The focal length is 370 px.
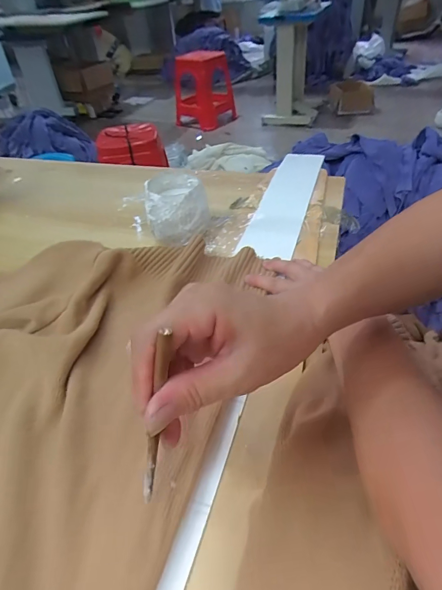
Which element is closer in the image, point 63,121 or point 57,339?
point 57,339

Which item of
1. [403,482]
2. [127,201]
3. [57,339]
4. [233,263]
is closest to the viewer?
[403,482]

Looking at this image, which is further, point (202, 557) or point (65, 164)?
point (65, 164)

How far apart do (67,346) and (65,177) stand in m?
0.483

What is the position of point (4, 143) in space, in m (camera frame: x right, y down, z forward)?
(-1.175, -0.822, 1.990)

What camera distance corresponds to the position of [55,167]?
0.761m

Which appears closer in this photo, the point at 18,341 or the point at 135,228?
the point at 18,341

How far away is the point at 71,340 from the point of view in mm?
367

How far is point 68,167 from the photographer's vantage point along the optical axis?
0.759m

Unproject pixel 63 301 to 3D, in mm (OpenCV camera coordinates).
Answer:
(-181, 8, 420)

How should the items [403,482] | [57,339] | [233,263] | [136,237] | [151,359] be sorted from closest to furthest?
[151,359] < [403,482] < [57,339] < [233,263] < [136,237]

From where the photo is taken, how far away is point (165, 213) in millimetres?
484

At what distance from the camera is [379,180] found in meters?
1.126

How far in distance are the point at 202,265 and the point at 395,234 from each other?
0.795ft

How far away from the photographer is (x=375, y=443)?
222mm

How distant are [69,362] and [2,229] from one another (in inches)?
14.05

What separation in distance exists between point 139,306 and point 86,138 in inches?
80.10

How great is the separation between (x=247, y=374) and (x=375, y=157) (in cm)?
116.8

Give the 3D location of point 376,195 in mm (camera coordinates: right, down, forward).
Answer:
(477, -305, 1121)

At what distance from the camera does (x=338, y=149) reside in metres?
1.234

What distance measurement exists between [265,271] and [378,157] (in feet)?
2.975

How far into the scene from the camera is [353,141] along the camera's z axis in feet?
4.001

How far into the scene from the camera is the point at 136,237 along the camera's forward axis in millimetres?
562
